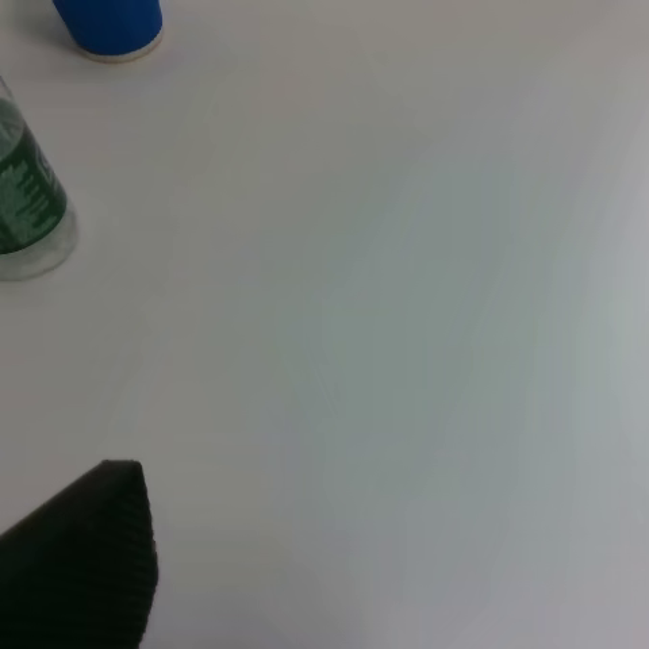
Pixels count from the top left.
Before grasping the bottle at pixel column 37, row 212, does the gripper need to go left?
yes
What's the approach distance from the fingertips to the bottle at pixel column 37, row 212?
27.9 centimeters ahead.
